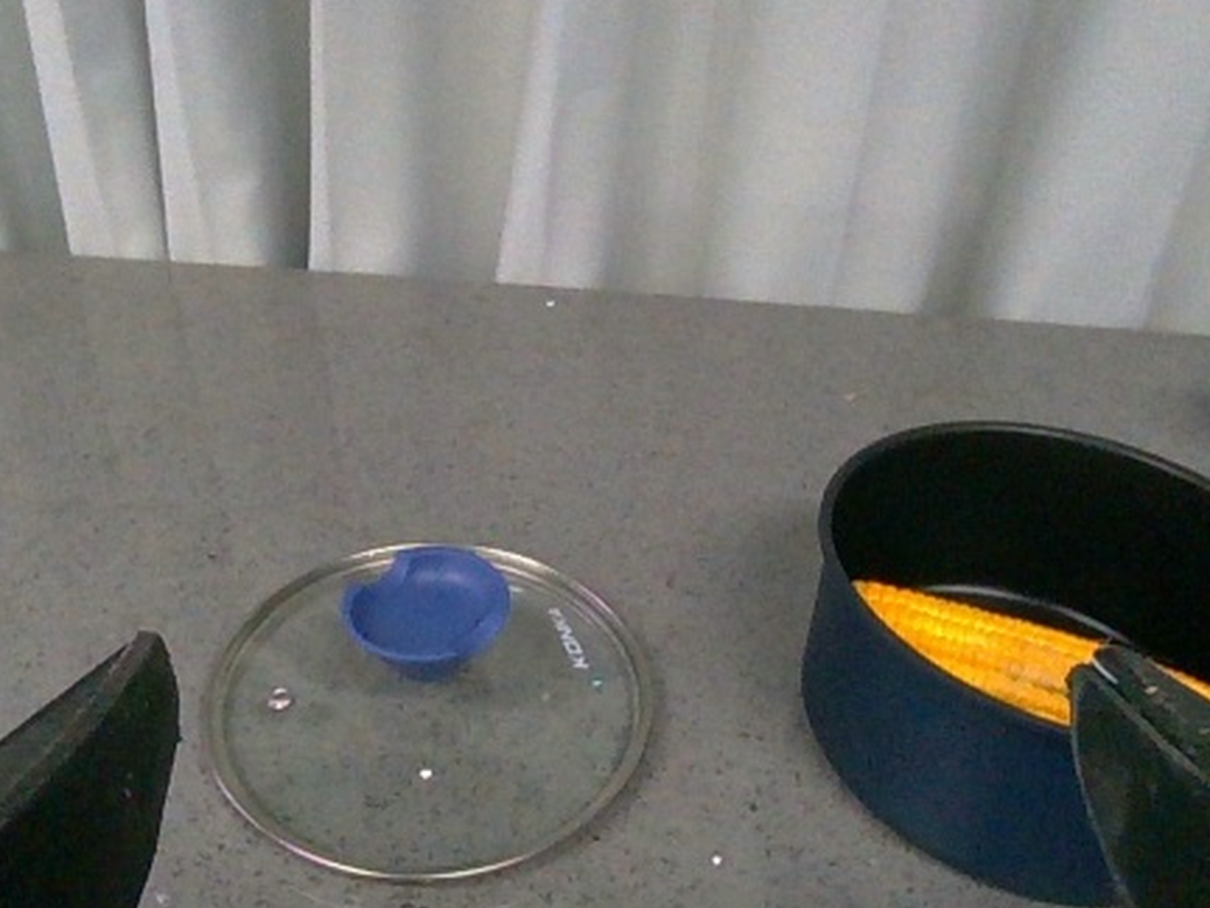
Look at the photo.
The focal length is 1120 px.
**Question:** Can you tell how far the lid is from the camera, in cm? Digits only.
**Answer:** 42.3

**Question:** Give the true size of the lid along its longest axis. Report lengths in cm. Digits only.
**Answer:** 16.6

**Question:** Hey, how wide's the lid, in cm? Digits only.
**Answer:** 11.7

